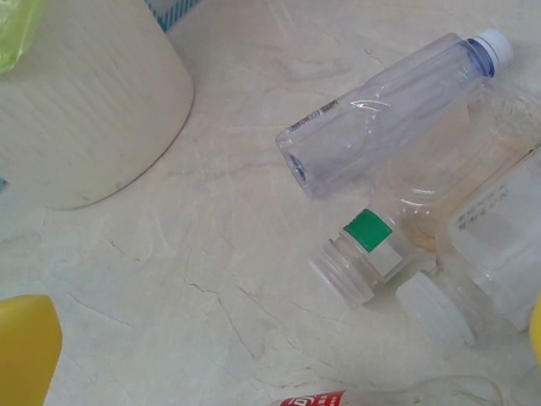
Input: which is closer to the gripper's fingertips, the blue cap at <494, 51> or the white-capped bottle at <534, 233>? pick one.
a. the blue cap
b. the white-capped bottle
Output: b. the white-capped bottle
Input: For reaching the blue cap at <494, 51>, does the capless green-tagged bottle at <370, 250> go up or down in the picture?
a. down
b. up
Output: b. up
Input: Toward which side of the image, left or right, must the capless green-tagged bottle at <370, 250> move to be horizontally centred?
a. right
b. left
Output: b. left
